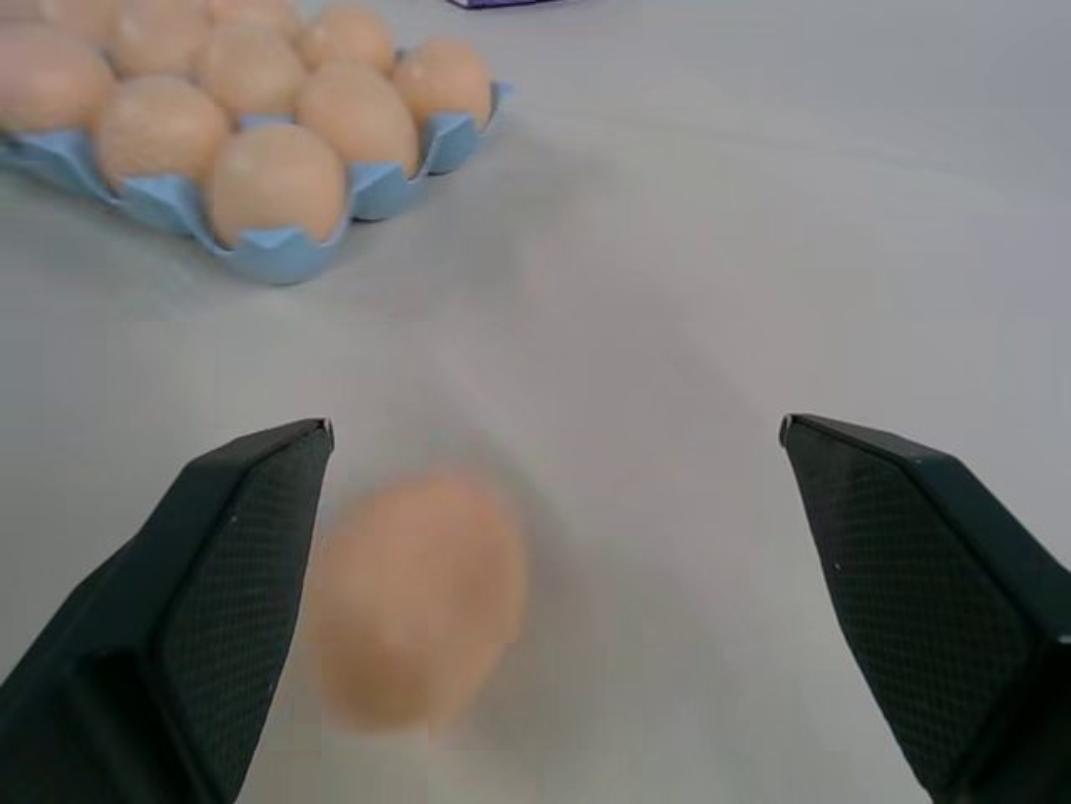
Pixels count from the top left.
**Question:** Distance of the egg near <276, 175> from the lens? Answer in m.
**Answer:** 0.203 meters

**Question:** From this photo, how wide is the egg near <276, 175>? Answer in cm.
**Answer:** 4.2 centimeters

